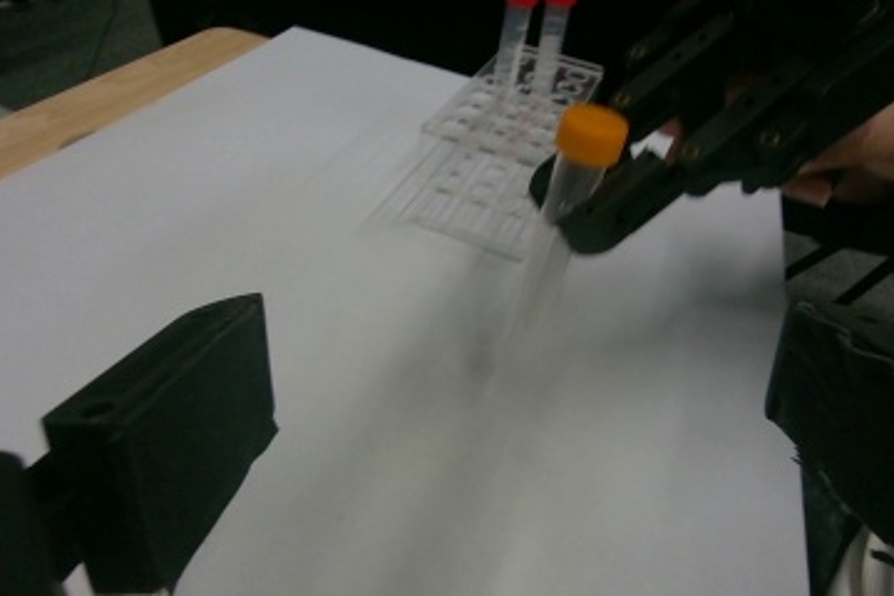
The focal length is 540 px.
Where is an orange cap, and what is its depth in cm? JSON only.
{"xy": [594, 130], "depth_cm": 16.1}
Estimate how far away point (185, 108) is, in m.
0.430
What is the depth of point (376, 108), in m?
0.469
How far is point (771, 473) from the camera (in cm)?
26.7
